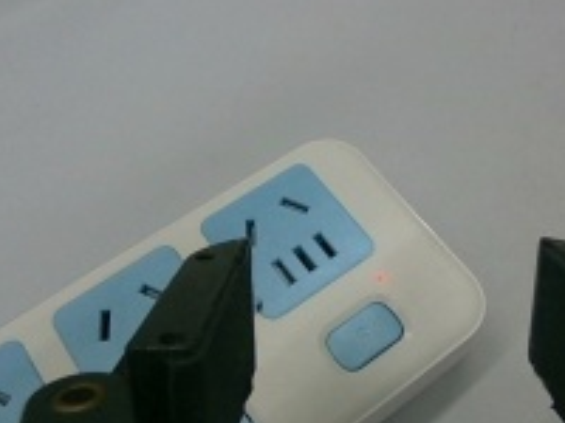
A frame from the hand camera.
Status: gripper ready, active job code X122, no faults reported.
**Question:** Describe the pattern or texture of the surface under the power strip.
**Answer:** Plain and smooth, with no pattern.

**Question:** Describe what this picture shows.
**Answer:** A white power strip with light blue socket panels lies on a plain pale surface, with dark gripper fingers in the foreground.

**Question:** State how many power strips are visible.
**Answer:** One power strip.

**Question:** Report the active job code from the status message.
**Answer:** The active job code is X122.

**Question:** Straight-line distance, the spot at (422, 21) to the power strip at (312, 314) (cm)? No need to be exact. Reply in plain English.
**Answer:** Around 14 centimeters, point to point.

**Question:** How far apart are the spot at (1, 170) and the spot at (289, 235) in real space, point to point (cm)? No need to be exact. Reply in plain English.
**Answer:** 11 centimeters or so.

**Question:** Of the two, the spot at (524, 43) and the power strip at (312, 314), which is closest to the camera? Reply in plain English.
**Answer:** The power strip at (312, 314) sits closer.

